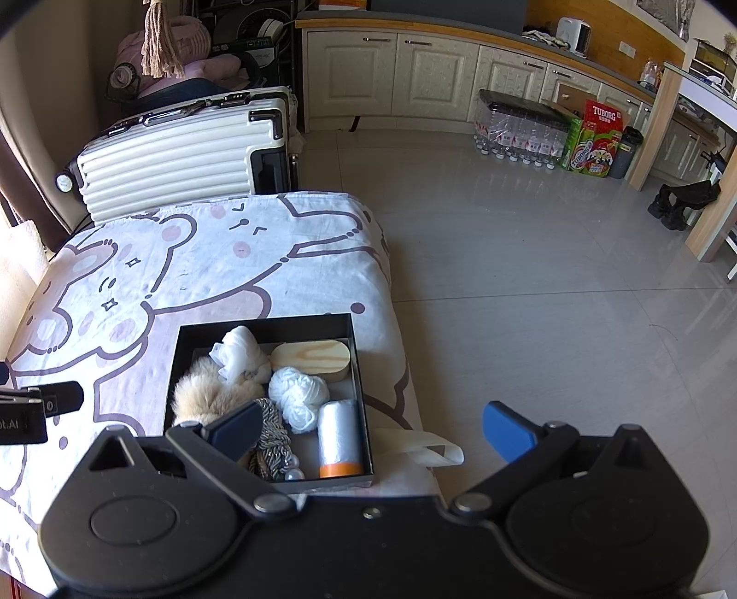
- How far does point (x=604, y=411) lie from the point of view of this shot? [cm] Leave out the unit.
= 57.0
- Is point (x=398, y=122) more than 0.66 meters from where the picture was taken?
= Yes.
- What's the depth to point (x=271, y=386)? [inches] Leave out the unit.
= 13.7
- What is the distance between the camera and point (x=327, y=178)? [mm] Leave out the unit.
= 1035
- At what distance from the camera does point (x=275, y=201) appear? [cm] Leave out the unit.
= 61.1
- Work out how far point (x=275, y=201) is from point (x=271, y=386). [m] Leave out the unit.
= 0.405
